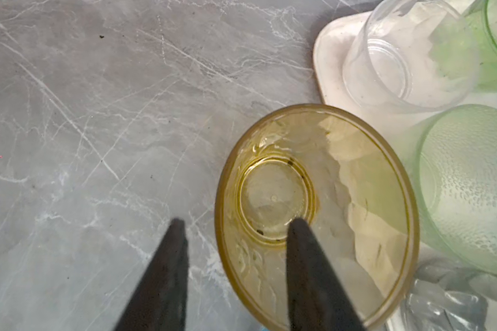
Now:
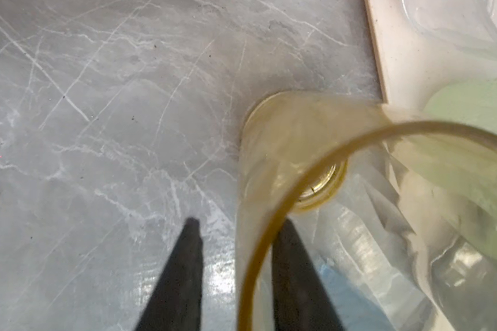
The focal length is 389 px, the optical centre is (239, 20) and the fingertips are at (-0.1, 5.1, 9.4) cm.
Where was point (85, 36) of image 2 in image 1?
[119, 115]
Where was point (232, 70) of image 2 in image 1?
[225, 138]
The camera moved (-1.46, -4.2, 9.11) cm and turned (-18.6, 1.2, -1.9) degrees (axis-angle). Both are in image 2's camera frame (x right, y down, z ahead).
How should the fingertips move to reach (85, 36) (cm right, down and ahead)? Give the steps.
Match in image 1: (119, 115)
Lens distortion: small, but non-square pixels can throw off triangulation
Depth by eye ≈ 21.5 cm
Right of the camera = (x - centre x) * depth / focal length = (85 - 239) * 21.5 / 389 = -8.5 cm
Down from the camera = (y - centre y) * depth / focal length = (36 - 20) * 21.5 / 389 = 0.9 cm
Offset = (right, down, depth) - fingertips = (-8.5, 0.9, 21.5) - (-0.1, 5.1, 9.4) = (-8.4, -4.2, 12.1) cm
Between the fingers? no
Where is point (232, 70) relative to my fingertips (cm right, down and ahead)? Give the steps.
Match in image 1: (225, 138)
Lens distortion: small, but non-square pixels can throw off triangulation
Depth by eye ≈ 22.1 cm
Right of the camera = (x - centre x) * depth / focal length = (232 - 239) * 22.1 / 389 = -0.4 cm
Down from the camera = (y - centre y) * depth / focal length = (70 - 20) * 22.1 / 389 = 2.8 cm
Offset = (right, down, depth) - fingertips = (-0.4, 2.8, 22.1) - (-0.1, 5.1, 9.4) = (-0.3, -2.3, 12.7) cm
Between the fingers? no
